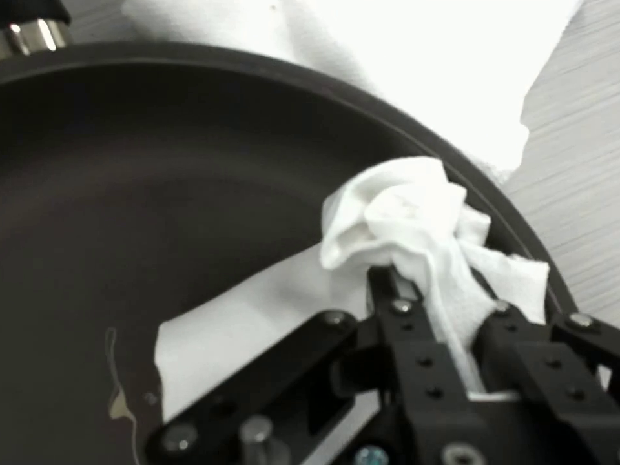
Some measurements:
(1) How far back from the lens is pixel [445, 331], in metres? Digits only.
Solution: 0.131
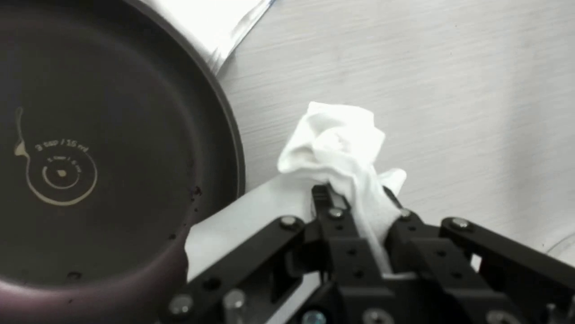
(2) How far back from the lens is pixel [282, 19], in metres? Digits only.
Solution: 0.310
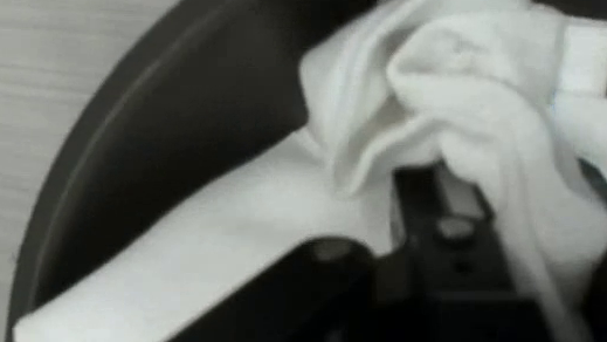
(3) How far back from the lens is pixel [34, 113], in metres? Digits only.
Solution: 0.251
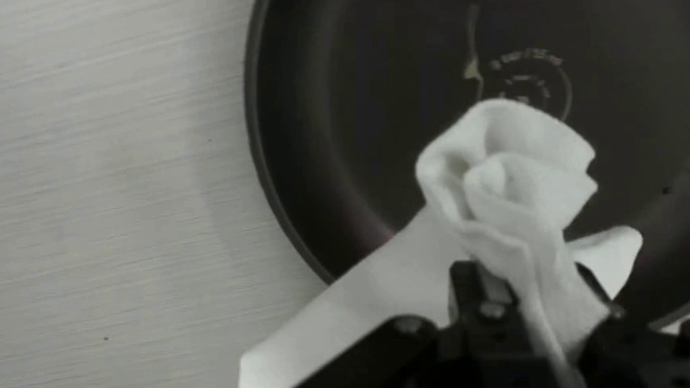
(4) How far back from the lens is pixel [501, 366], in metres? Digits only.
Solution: 0.099
